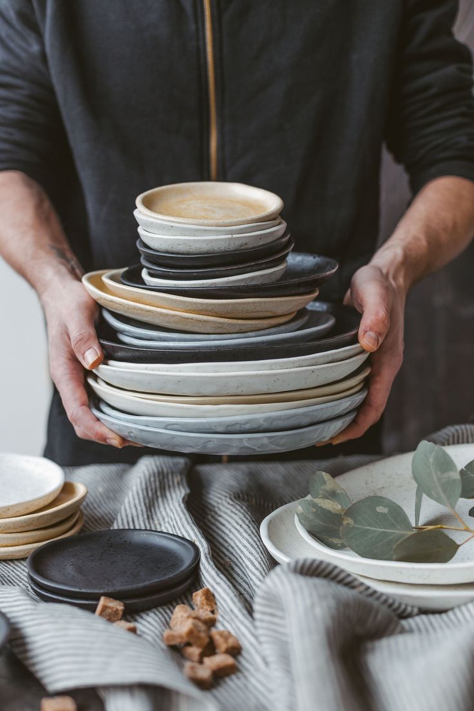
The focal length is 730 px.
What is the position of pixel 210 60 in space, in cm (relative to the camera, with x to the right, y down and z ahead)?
(-4, -48, 118)

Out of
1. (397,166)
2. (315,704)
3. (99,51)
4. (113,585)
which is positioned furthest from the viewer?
(397,166)

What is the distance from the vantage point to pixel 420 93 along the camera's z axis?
4.21ft

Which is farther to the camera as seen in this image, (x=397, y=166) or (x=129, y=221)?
(x=397, y=166)

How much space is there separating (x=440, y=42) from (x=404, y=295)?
517 millimetres

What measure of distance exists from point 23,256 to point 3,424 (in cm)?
158

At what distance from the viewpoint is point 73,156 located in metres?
1.33

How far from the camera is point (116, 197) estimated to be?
4.08 ft

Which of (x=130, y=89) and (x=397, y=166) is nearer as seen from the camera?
(x=130, y=89)

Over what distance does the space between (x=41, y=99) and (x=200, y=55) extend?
0.29 meters

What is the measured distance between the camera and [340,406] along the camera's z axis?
2.52 feet

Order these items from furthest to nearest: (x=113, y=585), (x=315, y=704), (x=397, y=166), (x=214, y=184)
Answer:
1. (x=397, y=166)
2. (x=214, y=184)
3. (x=113, y=585)
4. (x=315, y=704)

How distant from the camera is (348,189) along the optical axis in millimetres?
1274

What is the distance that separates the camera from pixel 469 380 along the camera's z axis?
221 cm

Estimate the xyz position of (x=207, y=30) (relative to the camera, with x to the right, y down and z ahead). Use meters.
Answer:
(-0.05, -0.53, 1.17)

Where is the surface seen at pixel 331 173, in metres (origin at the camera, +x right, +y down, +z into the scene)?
(0.17, -0.32, 1.27)

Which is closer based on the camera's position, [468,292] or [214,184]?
[214,184]

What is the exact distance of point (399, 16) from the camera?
1.20 m

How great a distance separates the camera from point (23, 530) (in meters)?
0.80

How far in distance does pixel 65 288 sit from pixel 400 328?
0.45 meters

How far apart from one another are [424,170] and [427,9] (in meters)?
0.27

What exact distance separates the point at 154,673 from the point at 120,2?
1.05 m

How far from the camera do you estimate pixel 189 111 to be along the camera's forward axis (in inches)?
47.5
